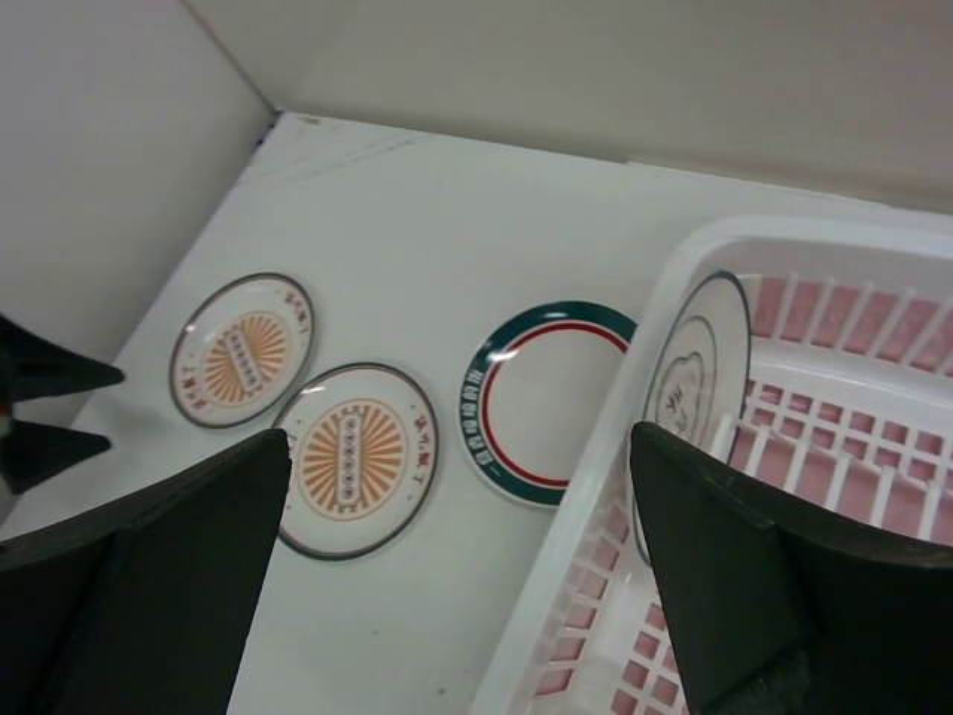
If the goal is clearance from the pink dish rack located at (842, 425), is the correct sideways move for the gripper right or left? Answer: left
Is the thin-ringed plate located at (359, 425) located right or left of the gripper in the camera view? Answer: left
